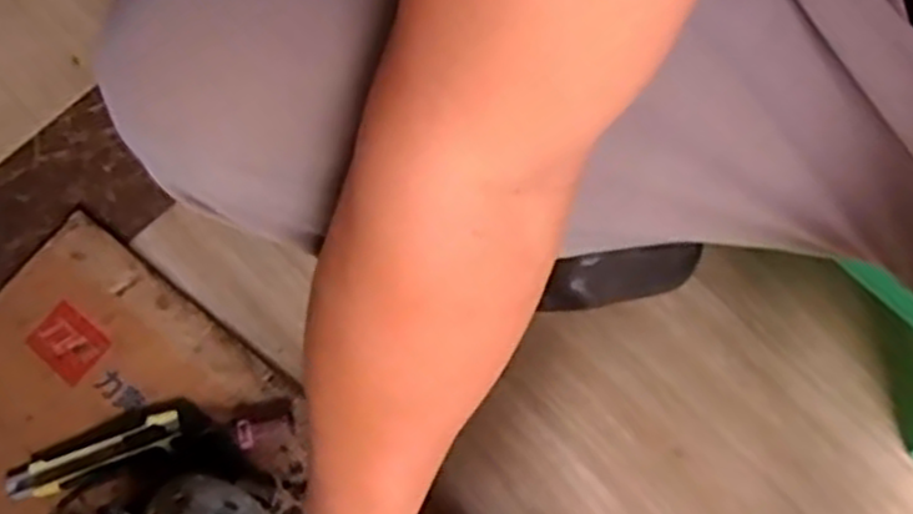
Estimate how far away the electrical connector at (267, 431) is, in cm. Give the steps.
Opposite edges: (234, 436), (292, 431)
True size across the view ≈ 4.5 cm
Size in pixels = √((292 − 234)² + (436 − 431)²) = 58 px
Focal length ≈ 880 px
Depth = focal length × true size / size in pixels = 880 × 4.5 / 58 = 68.3 cm
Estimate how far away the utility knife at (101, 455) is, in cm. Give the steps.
Opposite edges: (5, 492), (181, 420)
True size across the view ≈ 14.9 cm
Size in pixels = √((181 − 5)² + (492 − 420)²) = 190 px
Depth = focal length × true size / size in pixels = 880 × 14.9 / 190 = 69.0 cm
